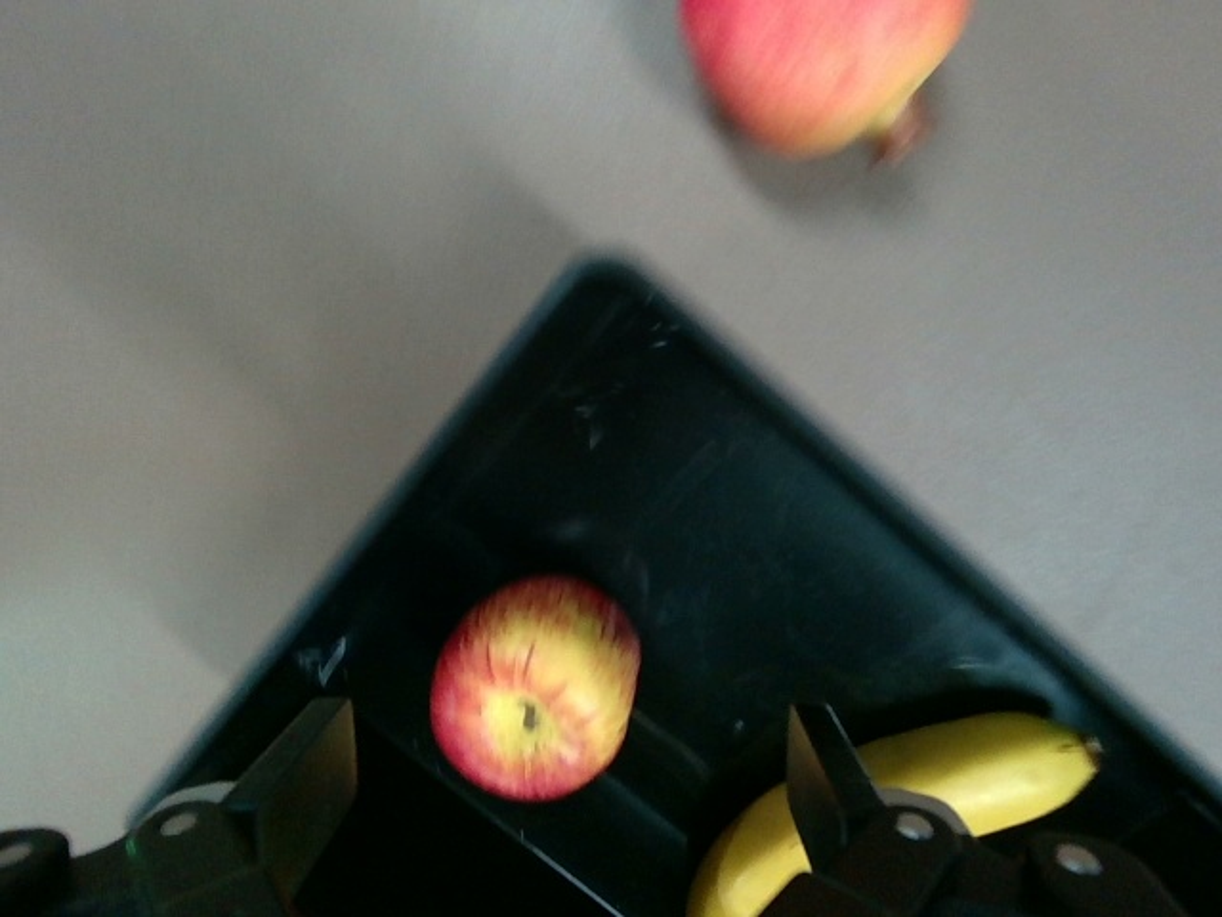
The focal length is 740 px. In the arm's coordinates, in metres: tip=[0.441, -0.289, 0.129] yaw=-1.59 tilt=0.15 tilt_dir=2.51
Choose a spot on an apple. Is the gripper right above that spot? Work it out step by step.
Apple: pixel (537, 669)
Spot straight below the gripper: (621, 549)
Error right in the image ~ -0.022 m
Error up in the image ~ -0.017 m
Image right, in the arm's axes = (cos(yaw), sin(yaw)) = (cos(-1.59), sin(-1.59)) = (-0.019, -1.000)
Image up, in the arm's axes = (-sin(yaw), cos(yaw)) = (1.000, -0.019)
Move = error right * image right + error up * image up = -0.022 * (-0.019, -1.000) + (-0.017) * (1.000, -0.019) = (-0.017, 0.022) m
Goal = tip + move = (0.441, -0.289) + (-0.017, 0.022) = (0.424, -0.267) m
Length of the move = sqrt((-0.017)**2 + 0.022**2) = 0.028 m
Lined up (within 0.02 m)? 0.028 >= 0.02, so no
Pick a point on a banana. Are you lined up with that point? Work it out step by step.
Banana: pixel (1003, 768)
Spot straight below the gripper: (621, 549)
Error right in the image ~ 0.140 m
Error up in the image ~ -0.070 m
Image right, in the arm's axes = (cos(yaw), sin(yaw)) = (cos(-1.59), sin(-1.59)) = (-0.019, -1.000)
Image up, in the arm's axes = (-sin(yaw), cos(yaw)) = (1.000, -0.019)
Move = error right * image right + error up * image up = 0.140 * (-0.019, -1.000) + (-0.070) * (1.000, -0.019) = (-0.073, -0.139) m
Goal = tip + move = (0.441, -0.289) + (-0.073, -0.139) = (0.368, -0.428) m
Length of the move = sqrt((-0.073)**2 + (-0.139)**2) = 0.157 m
Lined up (within 0.02 m)? 0.157 >= 0.02, so no
